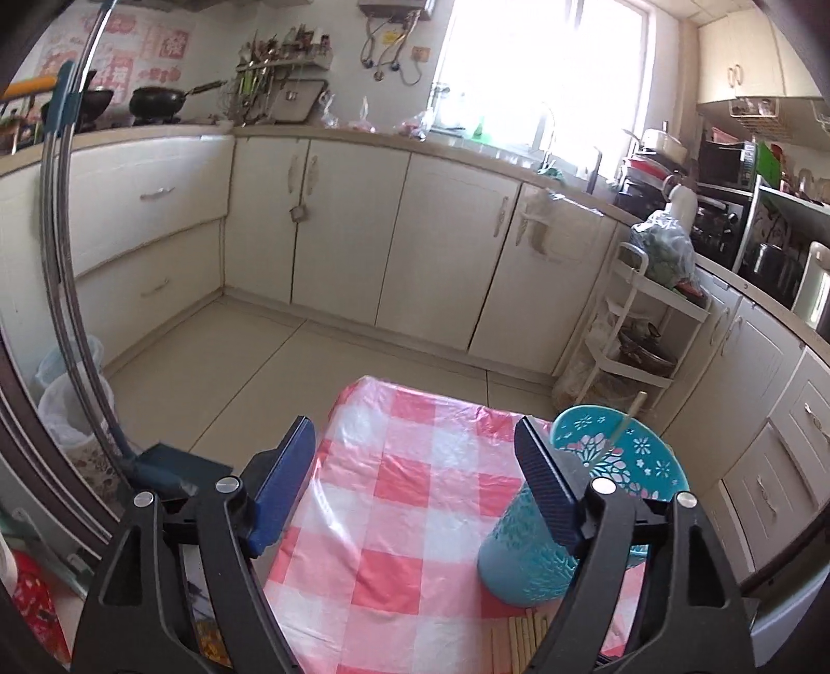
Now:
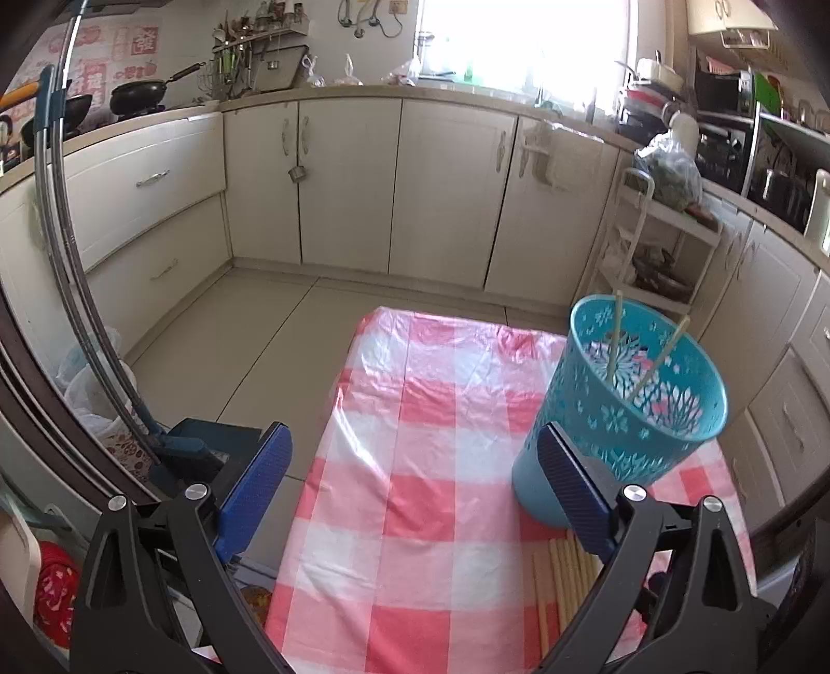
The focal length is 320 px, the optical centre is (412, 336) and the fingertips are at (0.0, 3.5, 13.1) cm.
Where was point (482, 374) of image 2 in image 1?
[459, 455]
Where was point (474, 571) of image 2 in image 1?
[436, 641]
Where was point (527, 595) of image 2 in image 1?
[484, 664]
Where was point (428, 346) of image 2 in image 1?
[408, 422]
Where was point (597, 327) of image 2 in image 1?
[575, 432]
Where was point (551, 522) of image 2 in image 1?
[512, 601]
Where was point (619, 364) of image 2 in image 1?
[593, 463]
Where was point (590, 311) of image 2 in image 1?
[570, 420]
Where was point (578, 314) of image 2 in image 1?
[559, 423]
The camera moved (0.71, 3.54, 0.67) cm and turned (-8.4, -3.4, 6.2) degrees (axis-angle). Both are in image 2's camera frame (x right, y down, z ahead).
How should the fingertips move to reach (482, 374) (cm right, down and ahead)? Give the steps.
Match in image 1: (459, 455)
Lens distortion: too large to triangulate
Estimated depth ~ 35.0 cm
Right of the camera ~ 7.8 cm
Down from the camera ~ 4.2 cm
From the fingertips = (right, down, depth) - fingertips = (7.8, 4.2, 35.0) - (0.0, 3.5, 13.1) = (7.8, 0.7, 21.9) cm
Is that point where the fingertips would close? no
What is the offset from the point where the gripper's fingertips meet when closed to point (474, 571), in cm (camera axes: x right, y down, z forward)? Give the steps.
Match in image 1: (436, 641)
Lens distortion: too large to triangulate
Estimated depth ~ 18.6 cm
Right of the camera ~ 4.6 cm
Down from the camera ~ 17.3 cm
From the fingertips = (right, down, depth) - fingertips = (4.6, 17.3, 18.6) - (0.0, 3.5, 13.1) = (4.6, 13.8, 5.5) cm
Is that point where the fingertips would close? no
